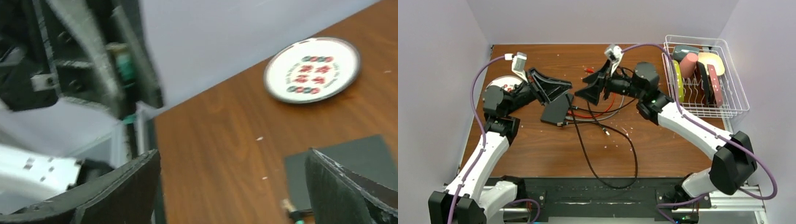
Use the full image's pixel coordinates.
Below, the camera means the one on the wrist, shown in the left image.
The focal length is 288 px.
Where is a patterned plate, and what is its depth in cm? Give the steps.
Pixel: (312, 71)
Edge pixels: (266, 85), (359, 56)
Size in the image = sqrt((359 - 266)**2 + (85 - 56)**2) = 97 px
Actual size ~ 19.7 cm
Depth = focal length * actual size / size in the image = 288 * 19.7 / 97 = 58.5 cm
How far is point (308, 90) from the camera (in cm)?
58.4
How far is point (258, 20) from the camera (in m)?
0.681
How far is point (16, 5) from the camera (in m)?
0.228
